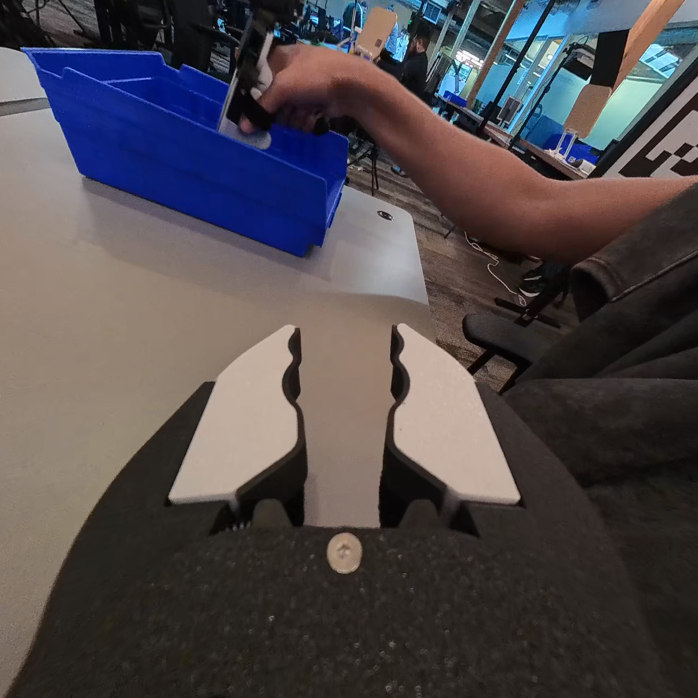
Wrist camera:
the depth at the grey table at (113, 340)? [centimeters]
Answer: 21.9 centimeters
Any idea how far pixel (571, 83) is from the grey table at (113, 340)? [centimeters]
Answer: 551.0 centimeters
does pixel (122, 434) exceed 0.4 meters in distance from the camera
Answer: No
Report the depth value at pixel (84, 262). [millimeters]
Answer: 256 millimeters
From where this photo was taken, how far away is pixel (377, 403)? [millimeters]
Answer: 264 millimeters
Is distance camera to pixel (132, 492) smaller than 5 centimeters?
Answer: No
